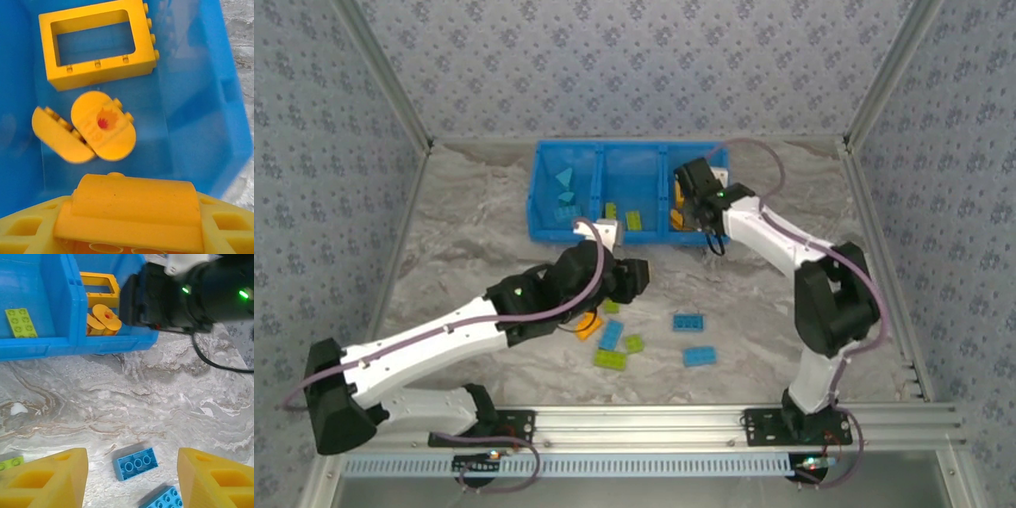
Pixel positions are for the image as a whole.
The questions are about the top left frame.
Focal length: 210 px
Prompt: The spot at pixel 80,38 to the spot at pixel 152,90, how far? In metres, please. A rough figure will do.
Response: 0.09

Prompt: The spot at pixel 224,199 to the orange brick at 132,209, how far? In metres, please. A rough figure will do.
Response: 0.17

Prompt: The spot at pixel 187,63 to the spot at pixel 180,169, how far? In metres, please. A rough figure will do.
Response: 0.10

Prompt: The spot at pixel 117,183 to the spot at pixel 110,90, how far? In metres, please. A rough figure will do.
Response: 0.15

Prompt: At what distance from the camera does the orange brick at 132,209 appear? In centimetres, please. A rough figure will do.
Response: 7

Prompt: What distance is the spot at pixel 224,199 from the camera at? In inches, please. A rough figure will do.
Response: 8

